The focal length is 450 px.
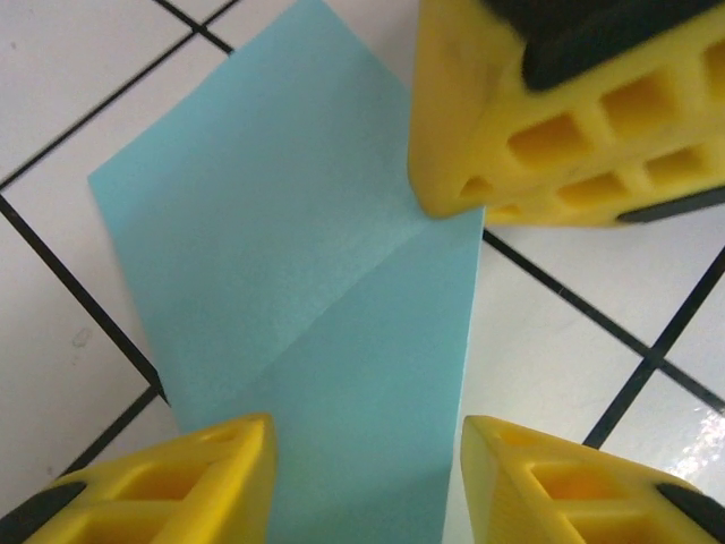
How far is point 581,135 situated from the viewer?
65 millimetres

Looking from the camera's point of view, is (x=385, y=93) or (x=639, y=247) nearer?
(x=639, y=247)

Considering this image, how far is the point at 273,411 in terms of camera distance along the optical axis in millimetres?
126

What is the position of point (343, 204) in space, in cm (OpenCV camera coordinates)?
(-0.6, -2.3, 14.8)

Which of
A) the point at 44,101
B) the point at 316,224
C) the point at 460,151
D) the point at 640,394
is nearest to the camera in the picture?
the point at 460,151

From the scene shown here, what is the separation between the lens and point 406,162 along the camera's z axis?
0.152m

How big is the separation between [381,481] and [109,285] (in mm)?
104

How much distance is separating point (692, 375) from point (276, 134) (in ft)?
0.488

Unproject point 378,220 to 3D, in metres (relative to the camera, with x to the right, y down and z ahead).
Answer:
(0.006, -0.017, 0.145)

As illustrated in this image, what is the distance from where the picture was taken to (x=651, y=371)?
0.123 metres

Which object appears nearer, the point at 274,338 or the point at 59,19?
the point at 274,338

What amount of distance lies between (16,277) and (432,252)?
0.138 metres

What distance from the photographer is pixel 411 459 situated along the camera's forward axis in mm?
118

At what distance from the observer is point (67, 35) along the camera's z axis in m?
0.186

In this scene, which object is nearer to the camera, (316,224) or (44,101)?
(316,224)

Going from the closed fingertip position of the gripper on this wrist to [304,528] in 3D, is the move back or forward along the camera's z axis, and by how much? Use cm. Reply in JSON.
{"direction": "forward", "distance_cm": 2.1}

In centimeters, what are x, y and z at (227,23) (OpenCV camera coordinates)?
(-5.4, -10.2, 18.1)

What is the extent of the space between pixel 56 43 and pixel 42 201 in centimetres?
7.6

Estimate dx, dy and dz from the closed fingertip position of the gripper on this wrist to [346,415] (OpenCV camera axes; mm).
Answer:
(-5, 5, 30)

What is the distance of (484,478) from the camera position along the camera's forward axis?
79 millimetres

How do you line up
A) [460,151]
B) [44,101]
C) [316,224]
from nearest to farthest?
[460,151]
[316,224]
[44,101]

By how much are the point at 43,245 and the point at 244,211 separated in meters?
0.070

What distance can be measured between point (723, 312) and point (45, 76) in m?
0.253

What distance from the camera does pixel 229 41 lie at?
0.177 m

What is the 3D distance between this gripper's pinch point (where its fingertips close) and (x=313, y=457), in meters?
0.034

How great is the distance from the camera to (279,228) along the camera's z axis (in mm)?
147

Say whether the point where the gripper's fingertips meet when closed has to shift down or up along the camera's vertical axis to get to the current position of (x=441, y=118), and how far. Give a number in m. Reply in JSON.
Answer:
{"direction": "up", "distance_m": 0.059}
